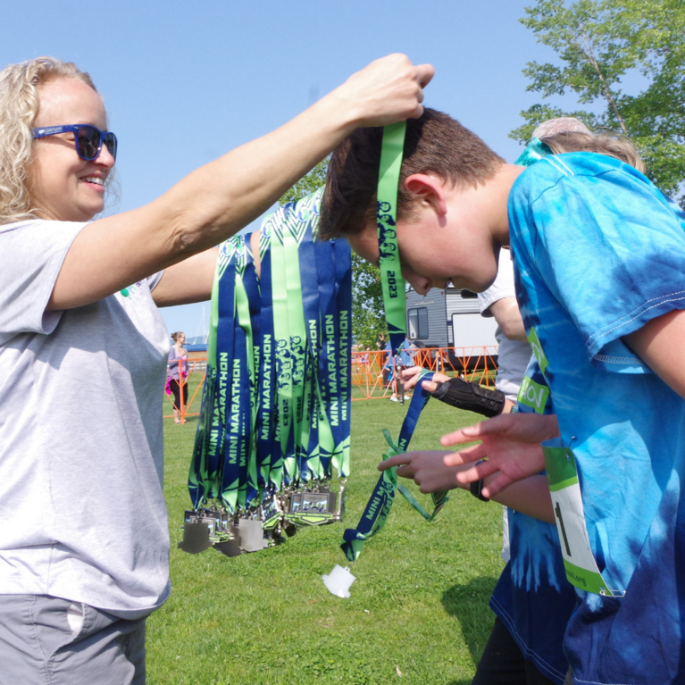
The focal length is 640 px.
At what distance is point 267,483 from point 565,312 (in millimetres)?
1220

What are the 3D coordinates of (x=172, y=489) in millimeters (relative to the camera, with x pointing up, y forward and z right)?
(-1859, 8117, -2141)

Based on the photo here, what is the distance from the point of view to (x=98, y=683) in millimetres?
1527

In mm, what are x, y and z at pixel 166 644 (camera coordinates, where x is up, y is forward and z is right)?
(-1965, 4188, -1145)

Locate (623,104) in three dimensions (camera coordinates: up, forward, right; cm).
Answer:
(876, 2364, 1034)

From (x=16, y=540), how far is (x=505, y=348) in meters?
2.52

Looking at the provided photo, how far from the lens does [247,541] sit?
204 cm

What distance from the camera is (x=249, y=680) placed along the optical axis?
371 centimetres

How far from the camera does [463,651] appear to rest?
3949 mm

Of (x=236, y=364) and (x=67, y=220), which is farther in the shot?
(x=236, y=364)

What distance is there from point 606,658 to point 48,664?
1.21 meters

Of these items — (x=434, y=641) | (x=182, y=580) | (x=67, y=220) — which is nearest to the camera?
(x=67, y=220)

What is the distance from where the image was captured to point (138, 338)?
66.2 inches

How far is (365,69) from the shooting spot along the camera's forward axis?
4.48 feet

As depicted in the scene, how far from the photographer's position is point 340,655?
3.86 metres

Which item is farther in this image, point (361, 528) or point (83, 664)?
point (361, 528)

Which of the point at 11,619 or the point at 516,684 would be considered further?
the point at 516,684

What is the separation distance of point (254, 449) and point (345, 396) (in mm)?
347

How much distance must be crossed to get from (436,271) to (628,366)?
21.1 inches

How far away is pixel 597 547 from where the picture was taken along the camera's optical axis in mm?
1238

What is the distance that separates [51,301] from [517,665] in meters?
1.86

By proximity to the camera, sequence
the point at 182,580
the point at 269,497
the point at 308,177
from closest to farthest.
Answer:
the point at 269,497 → the point at 182,580 → the point at 308,177

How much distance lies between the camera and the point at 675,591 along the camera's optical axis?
1.20 meters
